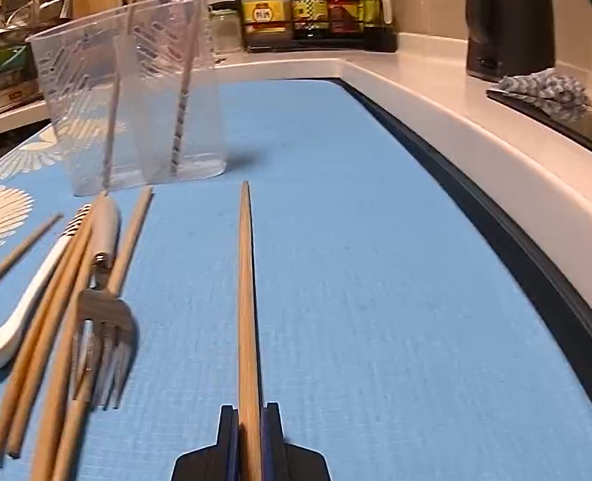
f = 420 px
measured depth of the spot at (210,94) ... 31.3 cm
spatial distance the spot at (407,96) to the spot at (7,66) ... 124.1 cm
measured distance the spot at (195,393) to the spot at (28,260) ... 17.7 cm
proximity winner the spot at (545,236) vs the spot at (7,66) ... The spot at (545,236)
camera range to the spot at (195,393) ... 13.9 cm
